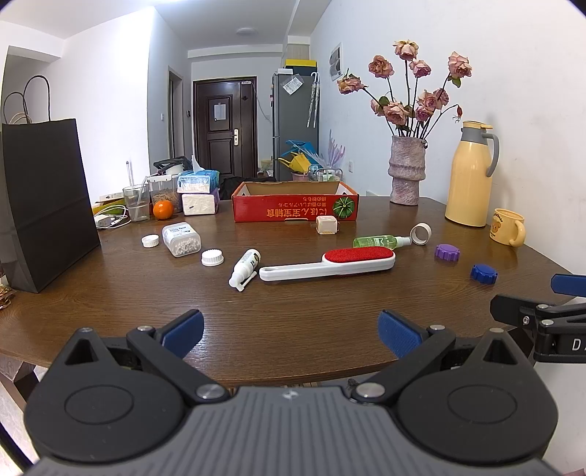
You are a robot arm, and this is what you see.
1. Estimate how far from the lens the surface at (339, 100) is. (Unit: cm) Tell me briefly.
Close to 230.5 cm.
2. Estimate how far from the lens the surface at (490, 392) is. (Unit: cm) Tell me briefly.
Close to 4.8 cm.
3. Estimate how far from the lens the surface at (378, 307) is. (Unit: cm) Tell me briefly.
Close to 35.4 cm.
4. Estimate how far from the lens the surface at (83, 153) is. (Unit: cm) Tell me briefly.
Close to 237.8 cm.
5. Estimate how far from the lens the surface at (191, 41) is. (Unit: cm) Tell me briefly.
Close to 327.4 cm.
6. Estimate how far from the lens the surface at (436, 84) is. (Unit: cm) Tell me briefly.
Close to 92.6 cm.
